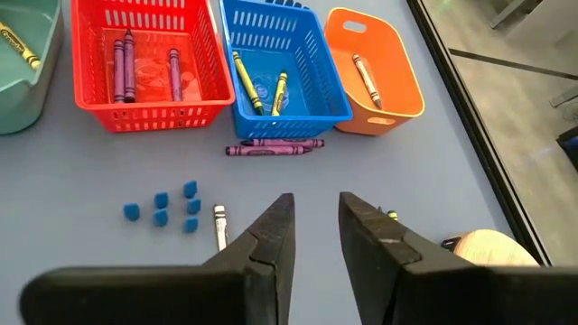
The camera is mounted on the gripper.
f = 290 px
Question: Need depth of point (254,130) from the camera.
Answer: That's 271 mm.

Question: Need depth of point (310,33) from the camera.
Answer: That's 342 mm.

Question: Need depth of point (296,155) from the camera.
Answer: That's 311 mm.

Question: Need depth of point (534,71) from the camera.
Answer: That's 2673 mm.

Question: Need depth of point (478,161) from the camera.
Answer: That's 416 mm.

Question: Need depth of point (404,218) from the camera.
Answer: That's 323 mm.

